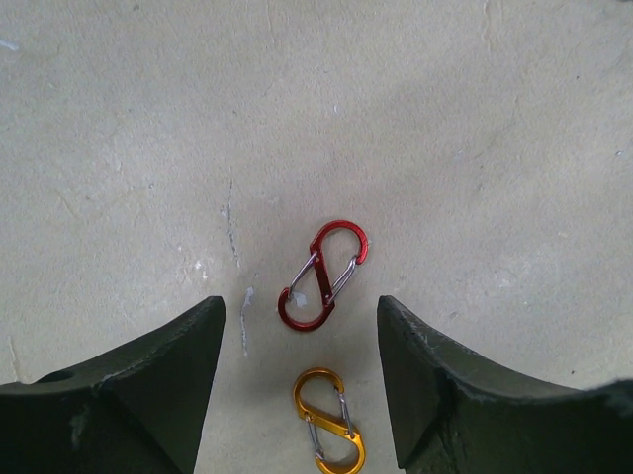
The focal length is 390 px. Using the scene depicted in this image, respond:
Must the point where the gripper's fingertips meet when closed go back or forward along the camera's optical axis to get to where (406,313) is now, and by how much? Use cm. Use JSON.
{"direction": "back", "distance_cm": 2.8}

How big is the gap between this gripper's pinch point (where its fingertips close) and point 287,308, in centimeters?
2.0

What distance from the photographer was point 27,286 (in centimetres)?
16.1

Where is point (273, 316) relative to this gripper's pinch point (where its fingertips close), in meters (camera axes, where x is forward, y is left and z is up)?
(0.018, 0.013, -0.008)

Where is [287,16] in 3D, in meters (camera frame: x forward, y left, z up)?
(0.157, 0.014, 0.093)

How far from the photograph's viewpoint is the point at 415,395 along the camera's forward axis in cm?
9.0

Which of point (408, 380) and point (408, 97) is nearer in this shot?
point (408, 380)

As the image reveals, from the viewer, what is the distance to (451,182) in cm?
16.5

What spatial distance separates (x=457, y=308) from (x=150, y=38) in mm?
173

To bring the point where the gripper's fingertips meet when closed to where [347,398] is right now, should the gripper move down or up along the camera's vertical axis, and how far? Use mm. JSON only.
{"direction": "down", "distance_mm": 46}

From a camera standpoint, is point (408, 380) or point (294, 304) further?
point (294, 304)

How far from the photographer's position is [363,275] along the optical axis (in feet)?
0.55

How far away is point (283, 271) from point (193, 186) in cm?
5.2

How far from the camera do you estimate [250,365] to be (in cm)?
16.8

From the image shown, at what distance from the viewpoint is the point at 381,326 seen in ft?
0.45

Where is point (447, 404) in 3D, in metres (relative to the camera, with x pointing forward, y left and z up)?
(0.069, -0.023, -0.030)

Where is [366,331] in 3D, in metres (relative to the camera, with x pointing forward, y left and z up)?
(0.169, -0.020, -0.040)

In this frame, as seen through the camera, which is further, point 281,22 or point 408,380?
point 281,22

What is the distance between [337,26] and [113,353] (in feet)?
0.48

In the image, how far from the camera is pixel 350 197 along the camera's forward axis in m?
0.16

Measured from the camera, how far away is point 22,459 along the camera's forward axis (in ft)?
0.17

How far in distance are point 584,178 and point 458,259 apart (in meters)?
0.07

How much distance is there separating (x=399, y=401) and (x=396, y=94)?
120mm

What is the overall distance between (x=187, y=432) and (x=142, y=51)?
0.474 ft

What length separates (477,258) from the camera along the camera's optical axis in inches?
6.62
